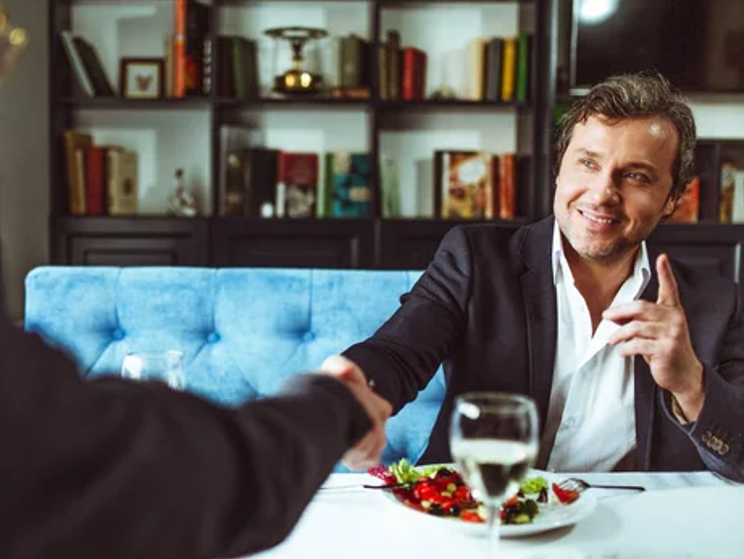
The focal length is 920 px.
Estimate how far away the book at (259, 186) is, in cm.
381.1
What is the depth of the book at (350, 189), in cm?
380.7
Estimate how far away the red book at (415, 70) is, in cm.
380.7
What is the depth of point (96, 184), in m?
3.83
